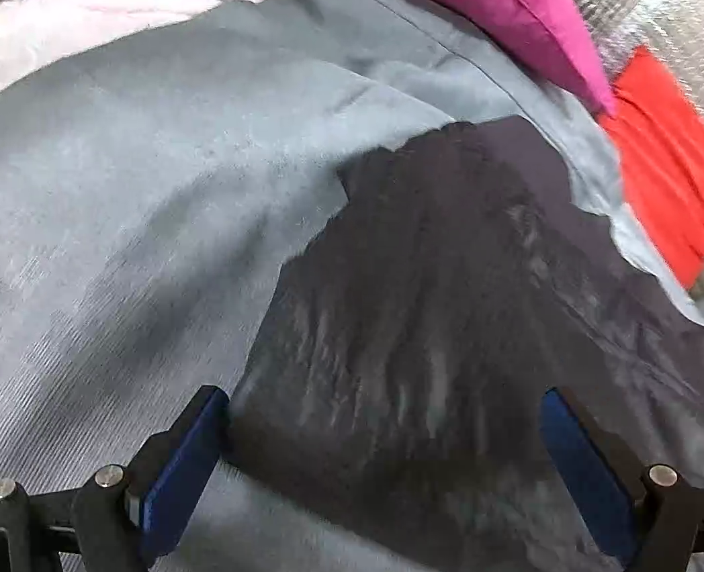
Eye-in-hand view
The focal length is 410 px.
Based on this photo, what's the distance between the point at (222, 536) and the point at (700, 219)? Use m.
0.876
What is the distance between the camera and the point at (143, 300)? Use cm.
15.1
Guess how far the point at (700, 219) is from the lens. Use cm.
57.8
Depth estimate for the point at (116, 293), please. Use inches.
5.8
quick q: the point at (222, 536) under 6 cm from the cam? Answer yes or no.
no
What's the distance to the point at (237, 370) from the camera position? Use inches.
6.2
